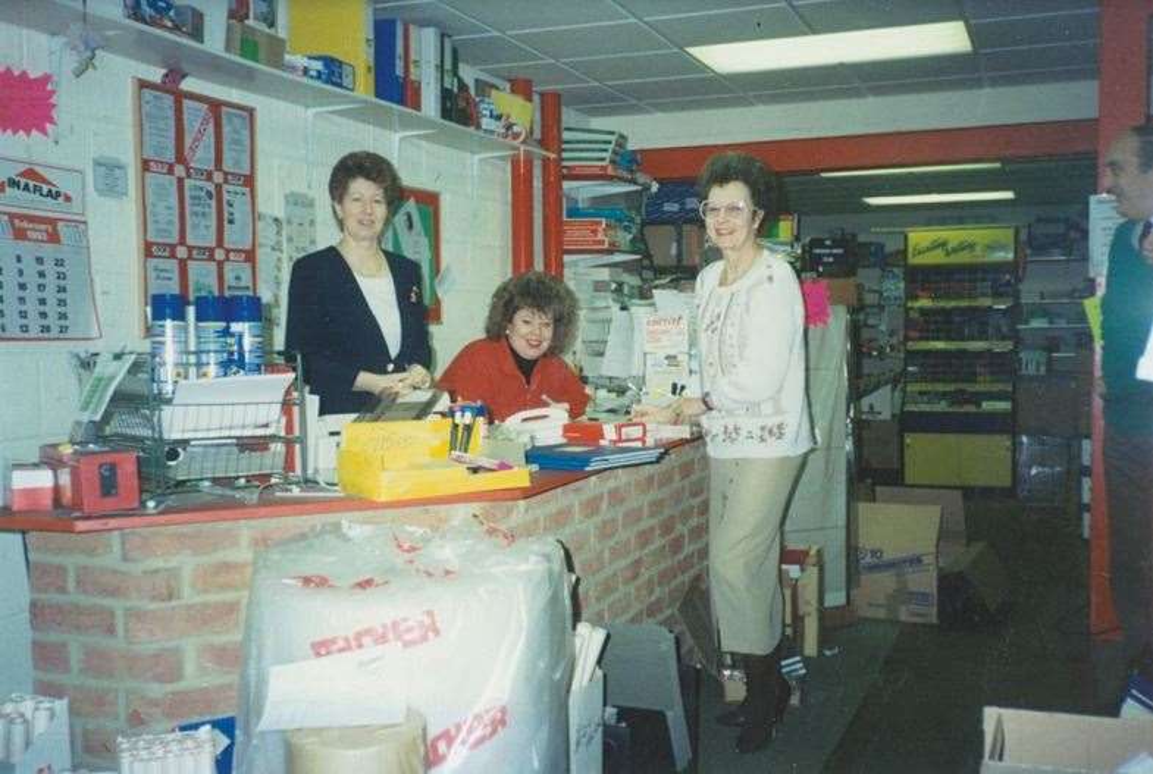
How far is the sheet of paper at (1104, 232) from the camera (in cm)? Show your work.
Opposite edges: (1101, 193), (1101, 282)
True size ≈ 36.0 cm
Apparent size = 282 − 193 = 89 px
Focal length ≈ 980 px
Depth = focal length × true size ÷ apparent size = 980 × 36.0 ÷ 89 = 396.4 cm
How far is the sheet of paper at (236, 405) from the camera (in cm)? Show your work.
Opposite edges: (161, 411), (284, 403)
True size ≈ 26.0 cm
Apparent size = √((284 − 161)² + (411 − 403)²) = 123 px
Depth = focal length × true size ÷ apparent size = 980 × 26.0 ÷ 123 = 207.2 cm
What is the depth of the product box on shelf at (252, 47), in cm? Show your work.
Opposite edges: (225, 35), (285, 53)
True size ≈ 21.0 cm
Apparent size = √((285 − 225)² + (53 − 35)²) = 63 px
Depth = focal length × true size ÷ apparent size = 980 × 21.0 ÷ 63 = 326.7 cm
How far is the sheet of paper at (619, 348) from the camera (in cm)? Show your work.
Opposite edges: (620, 309), (616, 377)
True size ≈ 32.9 cm
Apparent size = √((620 − 616)² + (377 − 309)²) = 68 px
Depth = focal length × true size ÷ apparent size = 980 × 32.9 ÷ 68 = 474.1 cm
